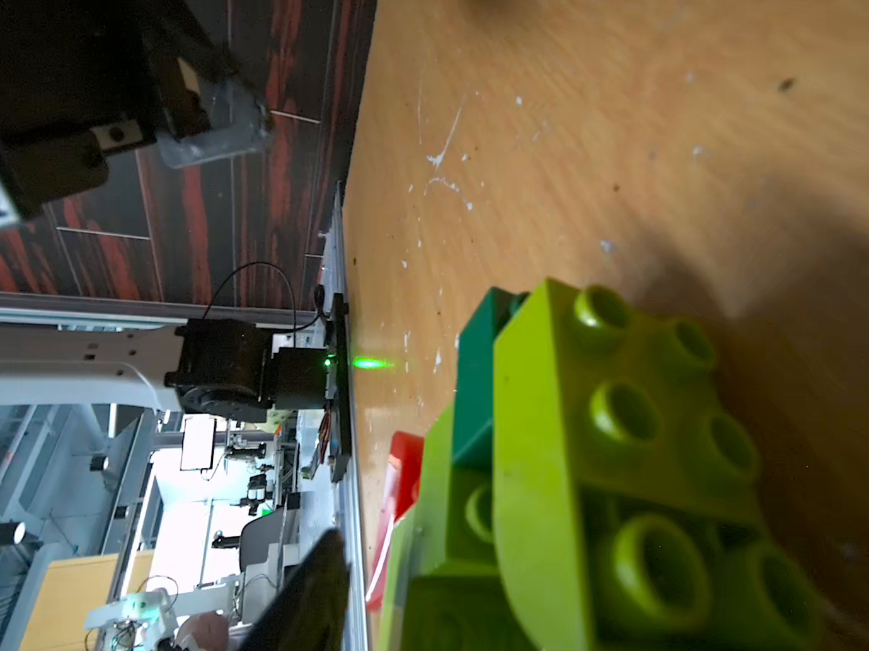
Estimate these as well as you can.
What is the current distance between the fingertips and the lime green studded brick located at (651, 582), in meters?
0.060

